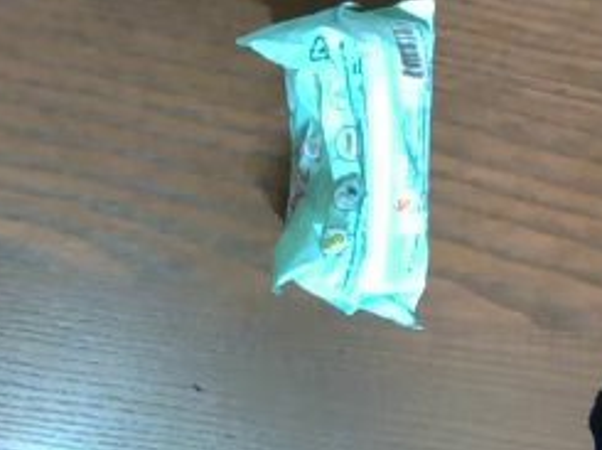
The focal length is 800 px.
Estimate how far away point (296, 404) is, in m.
0.315
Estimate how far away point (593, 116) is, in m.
0.329
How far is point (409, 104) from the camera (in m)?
0.288
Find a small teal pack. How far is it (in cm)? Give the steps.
Position in the image: (352, 52)
Opposite edges: (336, 8), (336, 306)
Size in the image = 306 − 8 = 298 px
Actual size ≈ 10.7 cm
Depth = focal length × actual size / size in the image = 800 × 10.7 / 298 = 28.7 cm
